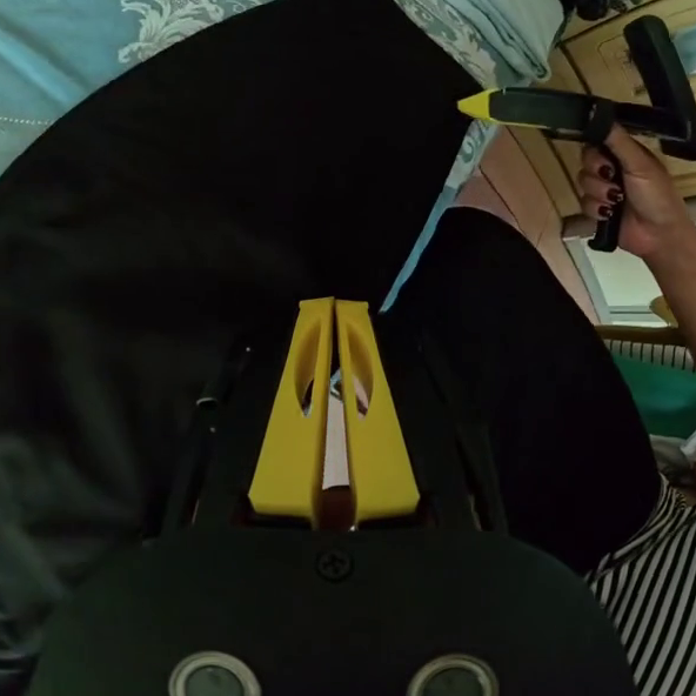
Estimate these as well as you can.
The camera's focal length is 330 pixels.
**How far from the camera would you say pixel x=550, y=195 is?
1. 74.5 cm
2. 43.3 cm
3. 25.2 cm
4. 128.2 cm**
4

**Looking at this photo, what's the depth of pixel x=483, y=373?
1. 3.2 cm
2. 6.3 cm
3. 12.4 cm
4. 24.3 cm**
4

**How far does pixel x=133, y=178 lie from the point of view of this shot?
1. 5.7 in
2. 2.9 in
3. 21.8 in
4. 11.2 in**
1

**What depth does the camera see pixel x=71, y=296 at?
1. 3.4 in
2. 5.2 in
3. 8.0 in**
2

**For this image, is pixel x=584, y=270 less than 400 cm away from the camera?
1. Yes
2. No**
1

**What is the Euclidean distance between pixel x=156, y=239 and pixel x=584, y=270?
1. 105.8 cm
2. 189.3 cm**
2

